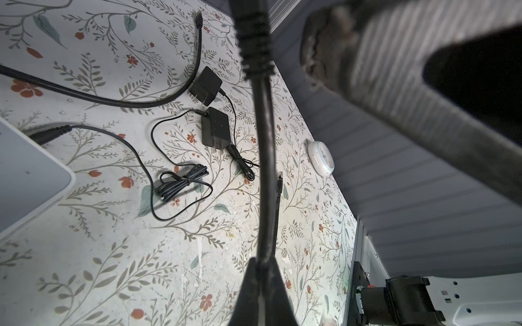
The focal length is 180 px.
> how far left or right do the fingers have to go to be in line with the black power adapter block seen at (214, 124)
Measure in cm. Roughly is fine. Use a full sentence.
Compared with the fingertips, the black power adapter block seen at (214, 124) sits off to the side by 6 cm to the left.
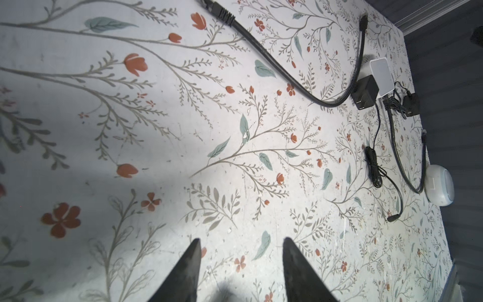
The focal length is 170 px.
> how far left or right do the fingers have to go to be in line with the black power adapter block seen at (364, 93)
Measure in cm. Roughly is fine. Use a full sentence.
Compared with the fingertips, the black power adapter block seen at (364, 93) sits off to the side by 22 cm to the right.
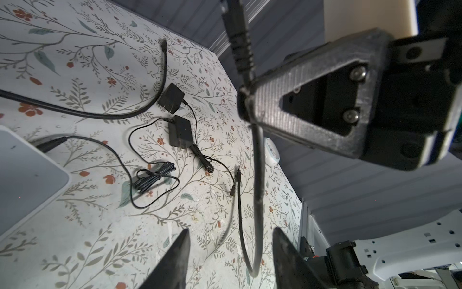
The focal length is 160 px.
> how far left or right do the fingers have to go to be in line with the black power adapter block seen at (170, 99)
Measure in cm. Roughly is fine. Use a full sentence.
Compared with the fingertips, the black power adapter block seen at (170, 99) sits off to the side by 11 cm to the left.
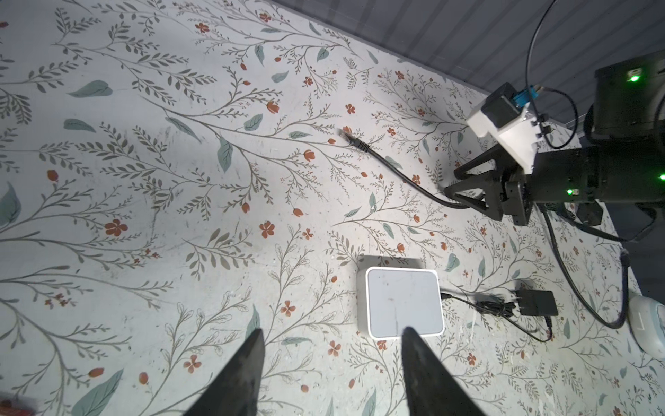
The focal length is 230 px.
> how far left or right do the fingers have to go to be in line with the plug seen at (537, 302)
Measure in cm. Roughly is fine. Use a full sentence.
Compared with the fingertips, the plug seen at (537, 302) sits off to the side by 31 cm to the right.
